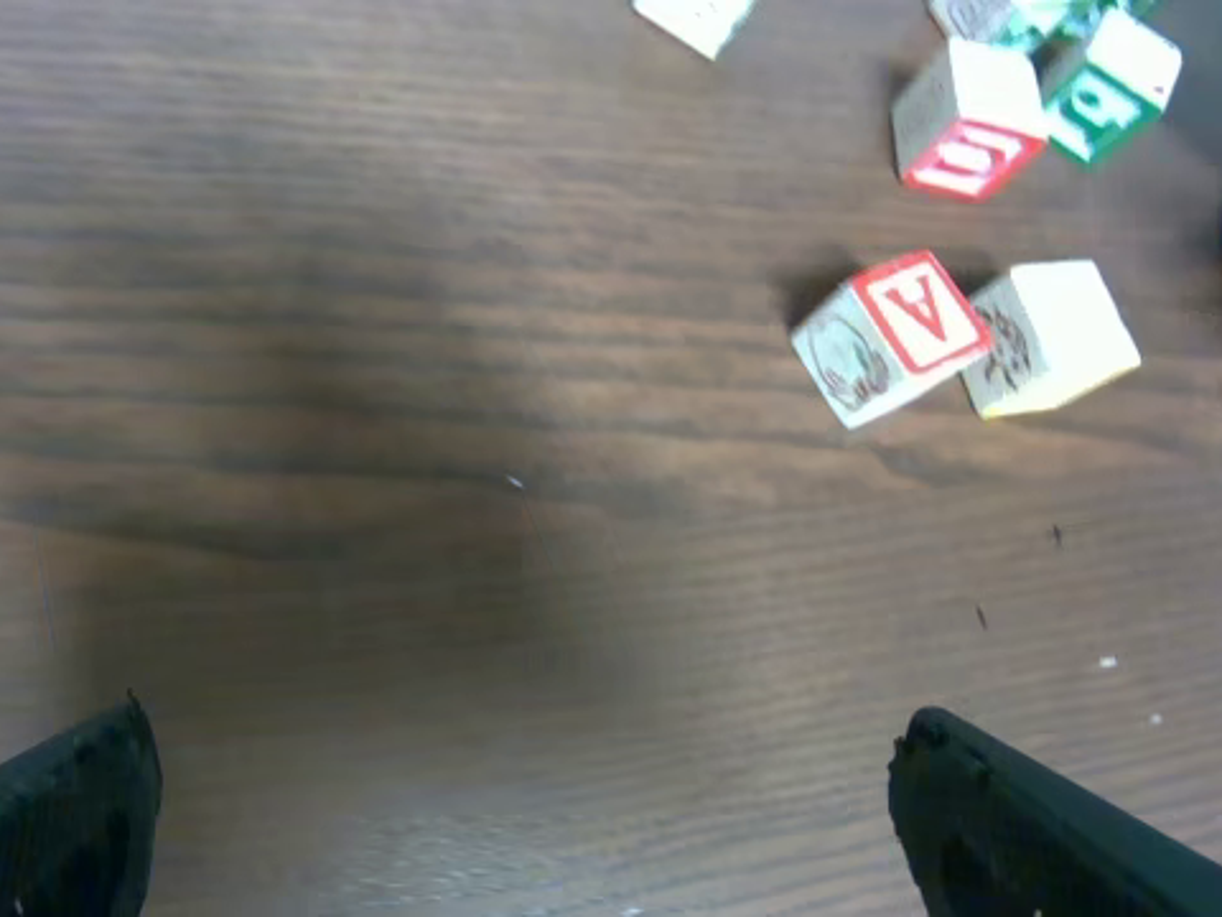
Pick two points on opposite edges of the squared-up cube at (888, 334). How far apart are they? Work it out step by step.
Physical size ≈ 3.3 cm
Opposite edges: (852, 277), (924, 392)
Apparent size = sqrt((924 - 852)^2 + (392 - 277)^2) = 136 px
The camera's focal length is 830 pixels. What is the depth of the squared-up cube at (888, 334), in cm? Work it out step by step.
Depth = focal length * physical size / apparent size = 830 * 3.3 / 136 = 20.1 cm
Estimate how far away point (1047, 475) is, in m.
0.234
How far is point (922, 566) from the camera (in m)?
0.214
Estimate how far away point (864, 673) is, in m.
0.200
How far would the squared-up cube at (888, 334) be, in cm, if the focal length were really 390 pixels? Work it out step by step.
Depth = focal length * physical size / apparent size = 390 * 3.3 / 136 = 9.5 cm
